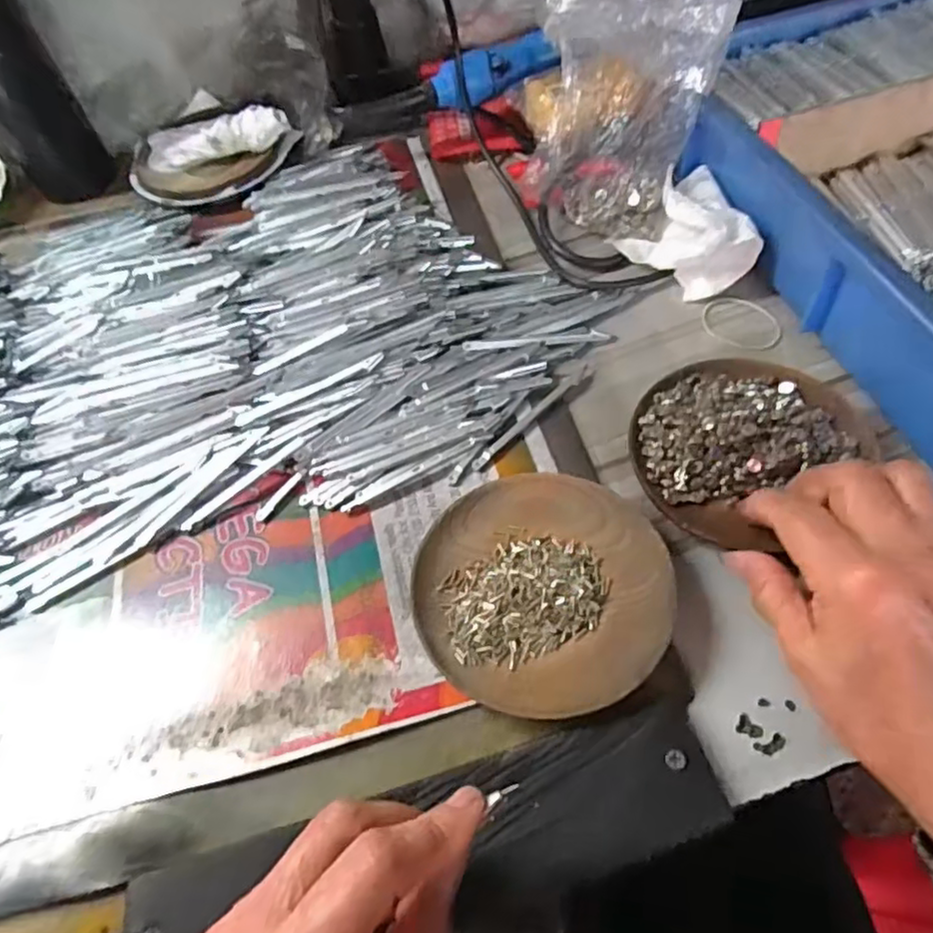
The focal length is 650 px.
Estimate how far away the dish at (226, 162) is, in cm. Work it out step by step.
Opposite edges: (131, 187), (295, 128)
Actual size ≈ 13.7 cm
Size in the image = √((295 − 131)² + (187 − 128)²) = 174 px
Distance from the camera = focal length × actual size / size in the image = 650 × 13.7 / 174 = 51.2 cm
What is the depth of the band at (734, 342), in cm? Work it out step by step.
Opposite edges: (700, 313), (783, 334)
Actual size ≈ 5.2 cm
Size in the image = √((783 − 700)² + (334 − 313)²) = 86 px
Distance from the camera = focal length × actual size / size in the image = 650 × 5.2 / 86 = 39.3 cm
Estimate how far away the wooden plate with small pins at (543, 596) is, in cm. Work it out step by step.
Opposite edges: (410, 596), (676, 596)
Actual size ≈ 12.3 cm
Size in the image = 676 − 410 = 266 px
Distance from the camera = focal length × actual size / size in the image = 650 × 12.3 / 266 = 30.1 cm
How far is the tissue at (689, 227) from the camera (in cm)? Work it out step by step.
Opposite edges: (662, 189), (757, 262)
Actual size ≈ 7.5 cm
Size in the image = √((757 − 662)² + (262 − 189)²) = 120 px
Distance from the camera = focal length × actual size / size in the image = 650 × 7.5 / 120 = 40.6 cm
